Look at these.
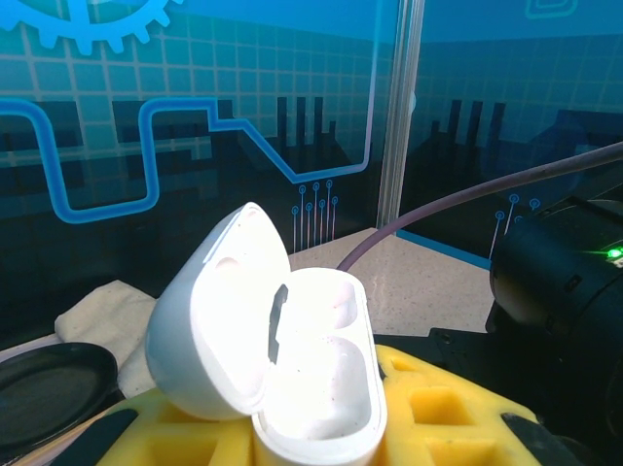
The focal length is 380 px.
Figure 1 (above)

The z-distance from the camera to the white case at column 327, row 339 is 8 centimeters.
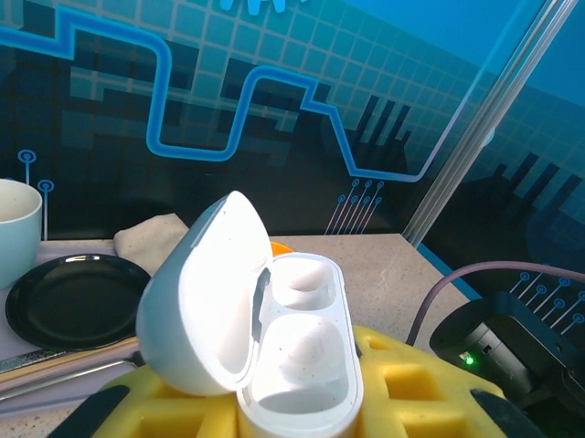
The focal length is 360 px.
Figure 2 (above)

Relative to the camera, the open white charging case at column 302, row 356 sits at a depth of 7 centimeters.
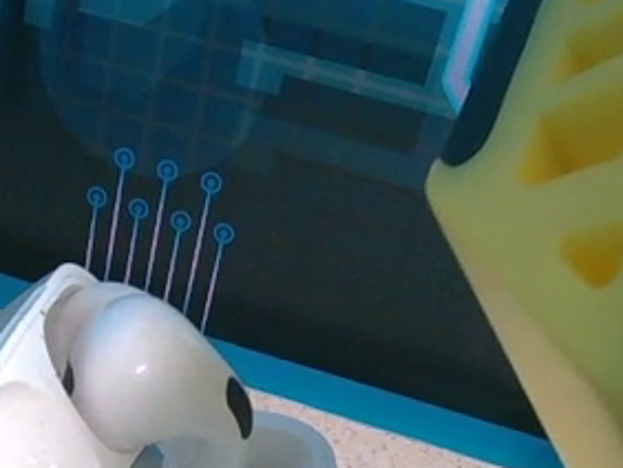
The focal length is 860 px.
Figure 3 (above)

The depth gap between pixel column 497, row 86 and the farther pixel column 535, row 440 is 64 centimeters.
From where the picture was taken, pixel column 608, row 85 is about 7 centimeters away.
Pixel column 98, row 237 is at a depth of 72 centimeters.
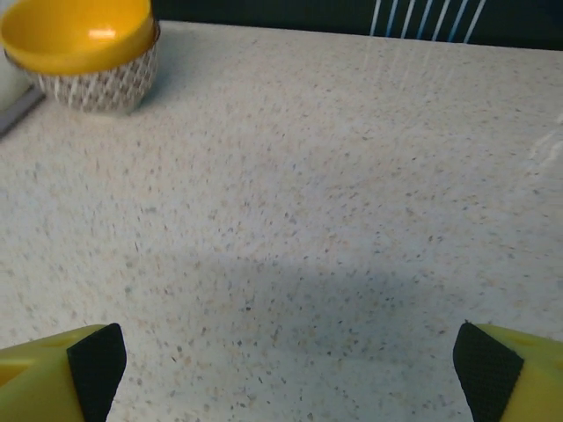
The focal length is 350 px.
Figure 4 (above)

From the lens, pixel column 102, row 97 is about 26 centimeters away.
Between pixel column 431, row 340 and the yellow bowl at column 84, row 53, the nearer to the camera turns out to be pixel column 431, row 340.
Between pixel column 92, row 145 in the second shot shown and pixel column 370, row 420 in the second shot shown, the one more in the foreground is pixel column 370, row 420 in the second shot shown.
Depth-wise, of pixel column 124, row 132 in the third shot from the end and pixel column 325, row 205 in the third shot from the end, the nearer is pixel column 124, row 132 in the third shot from the end.
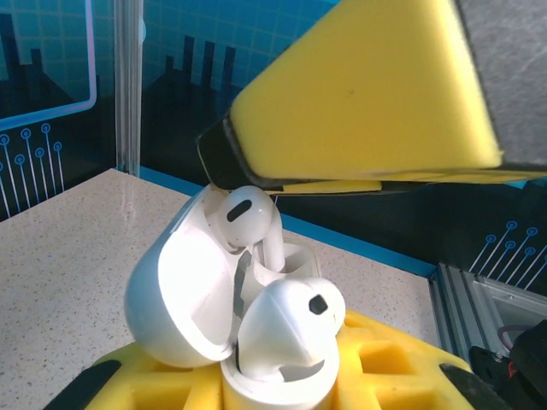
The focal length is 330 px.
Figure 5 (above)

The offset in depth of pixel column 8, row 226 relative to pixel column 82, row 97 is -9 centimeters.
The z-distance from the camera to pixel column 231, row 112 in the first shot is 59 centimeters.
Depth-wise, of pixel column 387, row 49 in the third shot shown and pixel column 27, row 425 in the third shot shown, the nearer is pixel column 27, row 425 in the third shot shown.
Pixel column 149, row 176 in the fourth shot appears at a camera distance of 26 centimeters.
